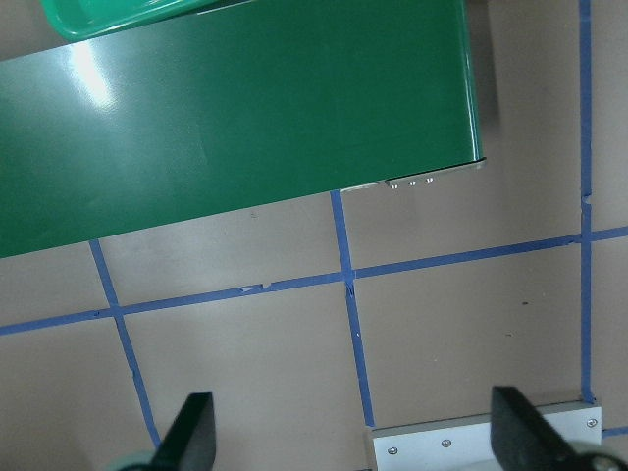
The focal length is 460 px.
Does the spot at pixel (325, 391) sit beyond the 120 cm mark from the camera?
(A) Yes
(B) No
(B)
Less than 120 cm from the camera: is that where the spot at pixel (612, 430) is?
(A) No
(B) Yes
(B)
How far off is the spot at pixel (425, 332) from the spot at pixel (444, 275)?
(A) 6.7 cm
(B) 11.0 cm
(A)
